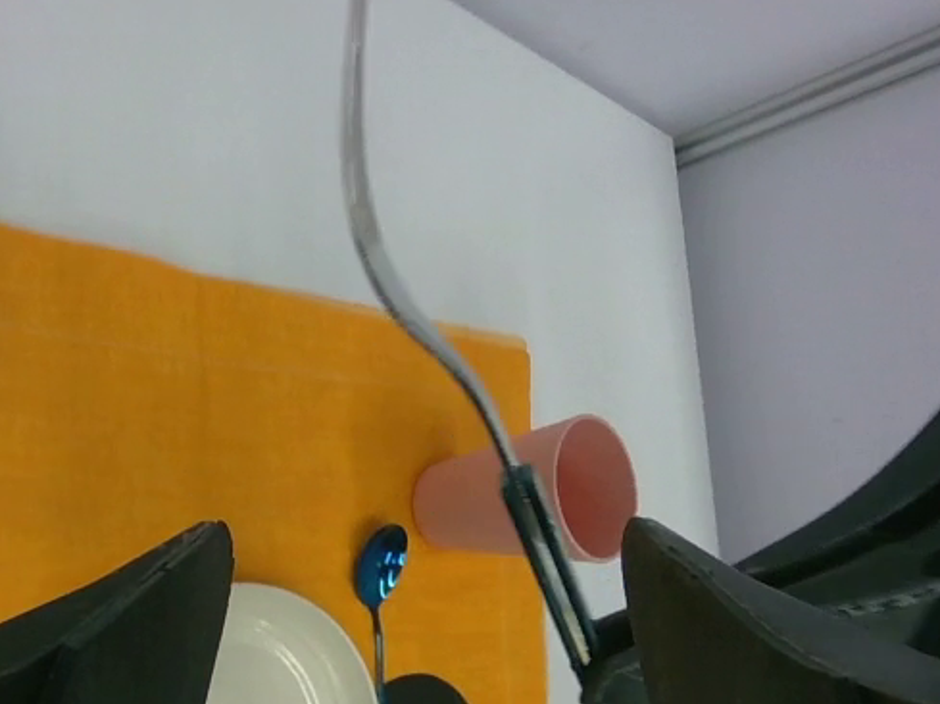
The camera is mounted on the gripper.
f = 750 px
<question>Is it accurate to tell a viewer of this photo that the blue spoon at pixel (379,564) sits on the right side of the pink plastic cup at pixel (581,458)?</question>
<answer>no</answer>
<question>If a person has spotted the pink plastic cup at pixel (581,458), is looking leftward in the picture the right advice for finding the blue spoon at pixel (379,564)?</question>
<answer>yes</answer>
